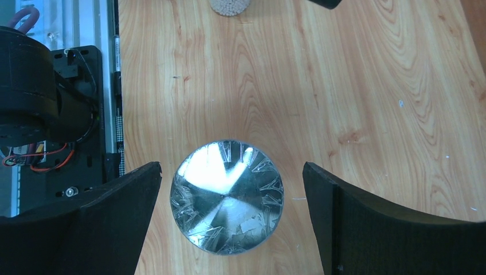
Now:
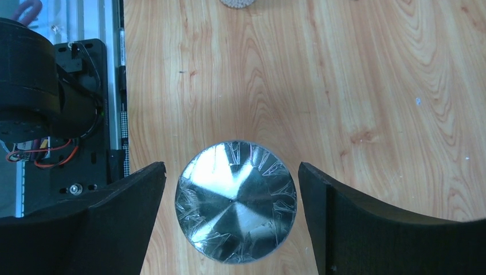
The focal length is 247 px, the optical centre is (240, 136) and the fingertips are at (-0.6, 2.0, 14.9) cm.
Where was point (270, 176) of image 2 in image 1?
[259, 172]
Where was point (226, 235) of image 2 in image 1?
[219, 228]
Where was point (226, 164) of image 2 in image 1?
[218, 161]
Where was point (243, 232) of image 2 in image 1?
[234, 225]
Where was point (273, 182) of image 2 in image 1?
[262, 178]
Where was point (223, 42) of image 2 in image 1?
[215, 49]
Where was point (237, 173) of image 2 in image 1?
[229, 170]
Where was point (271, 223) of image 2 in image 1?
[260, 216]
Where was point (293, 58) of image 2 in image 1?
[283, 64]
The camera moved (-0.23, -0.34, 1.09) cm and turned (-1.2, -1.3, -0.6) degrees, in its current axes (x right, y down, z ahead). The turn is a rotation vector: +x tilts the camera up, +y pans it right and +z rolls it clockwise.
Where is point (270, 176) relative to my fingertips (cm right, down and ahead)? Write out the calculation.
In image 1: (259, 172)
Lens distortion: small
Corrected for the turn = (259, 172) rotated by (1.2, 1.3, 0.6) degrees = (264, 167)
Disparity in y = 167 - 176 = -9 px, too small to triangulate
Depth by eye ≈ 13.9 cm
Right of the camera = (x - centre x) × depth / focal length = (270 - 240) × 13.9 / 247 = 1.7 cm
Down from the camera = (y - centre y) × depth / focal length = (176 - 136) × 13.9 / 247 = 2.3 cm
Offset = (right, down, depth) - fingertips = (1.7, 2.3, 13.9) - (-0.6, 2.0, 14.9) = (2.3, 0.3, -1.0) cm
Between the fingers? maybe
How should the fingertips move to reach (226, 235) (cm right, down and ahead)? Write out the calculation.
In image 1: (219, 228)
Lens distortion: small
Corrected for the turn = (219, 228) rotated by (1.2, 1.3, 0.6) degrees = (224, 222)
Disparity in y = 222 - 235 = -13 px
Pixels from centre = 222 - 136 = 86 px
Depth = (focal length × move down - pixels from centre × move ahead) / disparity = (247 × (-0.34) - 86 × 1.09) / (-13) = (-83.98 - 93.74) / (-13) = -177.72 / (-13) = 13.7 cm
Right of the camera = (x - centre x) × depth / focal length = (226 - 240) × 13.7 / 247 = -0.8 cm
Down from the camera = (y - centre y) × depth / focal length = (235 - 136) × 13.7 / 247 = 5.5 cm
Offset = (right, down, depth) - fingertips = (-0.8, 5.5, 13.7) - (-0.6, 2.0, 14.9) = (-0.2, 3.5, -1.2) cm
Between the fingers? maybe
